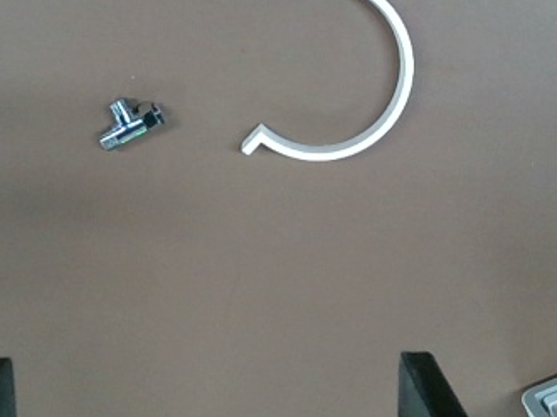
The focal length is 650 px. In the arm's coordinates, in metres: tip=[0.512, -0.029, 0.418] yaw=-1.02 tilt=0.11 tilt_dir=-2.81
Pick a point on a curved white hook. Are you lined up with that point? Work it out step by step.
Curved white hook: pixel (263, 133)
Where the gripper would land: (250, 101)
Gap right in the picture ≈ 0.011 m
Gap up in the picture ≈ -0.027 m
Picture right, in the arm's axes = (cos(yaw), sin(yaw)) = (cos(-1.02), sin(-1.02)) = (0.523, -0.852)
Picture up, in the arm's axes = (-sin(yaw), cos(yaw)) = (0.852, 0.523)
Move = gap right × picture right + gap up × picture up = 0.011 × (0.523, -0.852) + (-0.027) × (0.852, 0.523) = (-0.017, -0.023) m
Goal = tip + move = (0.512, -0.029) + (-0.017, -0.023) = (0.495, -0.052) m
Length of the move = √((-0.017)² + (-0.023)²) = 0.029 m
Lined up (within 0.02 m)? 0.029 ≥ 0.02, so no
